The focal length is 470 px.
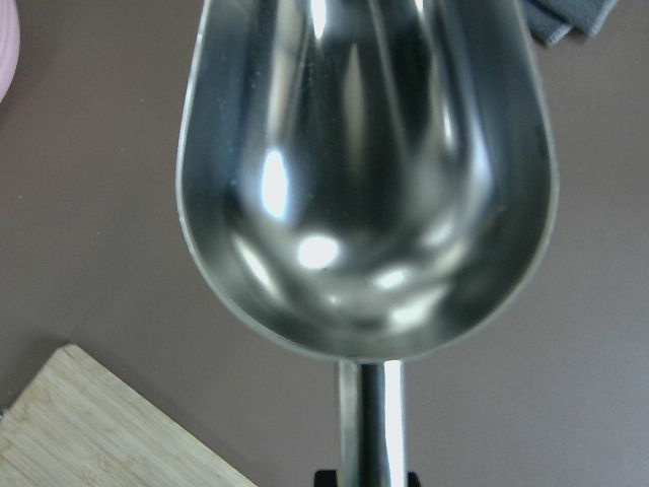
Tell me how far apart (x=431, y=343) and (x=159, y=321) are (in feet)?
0.828

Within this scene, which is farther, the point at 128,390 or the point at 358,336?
the point at 128,390

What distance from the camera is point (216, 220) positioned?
0.473ft

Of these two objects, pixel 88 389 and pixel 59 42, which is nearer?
pixel 88 389

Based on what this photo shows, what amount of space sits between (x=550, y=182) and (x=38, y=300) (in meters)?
0.340

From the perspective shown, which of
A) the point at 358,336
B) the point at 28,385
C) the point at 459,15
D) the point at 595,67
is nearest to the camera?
the point at 358,336

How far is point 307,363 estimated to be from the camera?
33.4 centimetres

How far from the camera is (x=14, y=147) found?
13.38 inches

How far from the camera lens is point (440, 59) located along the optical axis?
15.7 centimetres

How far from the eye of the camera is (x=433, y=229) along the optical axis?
155 mm

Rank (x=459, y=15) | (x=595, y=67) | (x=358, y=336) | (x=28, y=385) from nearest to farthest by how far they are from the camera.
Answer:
(x=358, y=336) < (x=459, y=15) < (x=28, y=385) < (x=595, y=67)

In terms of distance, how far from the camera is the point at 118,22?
34.2 cm

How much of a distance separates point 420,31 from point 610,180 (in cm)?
25.2

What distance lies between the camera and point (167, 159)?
33.9 cm

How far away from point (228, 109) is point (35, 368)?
0.291m

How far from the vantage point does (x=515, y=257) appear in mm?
148

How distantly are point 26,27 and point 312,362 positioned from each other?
0.321 meters

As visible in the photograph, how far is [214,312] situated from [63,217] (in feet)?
0.424

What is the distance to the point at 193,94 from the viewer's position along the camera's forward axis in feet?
0.493

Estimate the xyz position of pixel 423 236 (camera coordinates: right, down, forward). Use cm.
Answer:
(3.2, -0.2, 15.5)

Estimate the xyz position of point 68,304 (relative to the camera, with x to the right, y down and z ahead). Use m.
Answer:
(-0.185, 0.045, 0.336)

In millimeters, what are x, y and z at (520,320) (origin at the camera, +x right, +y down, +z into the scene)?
(139, 56, 336)

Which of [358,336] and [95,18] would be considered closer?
[358,336]
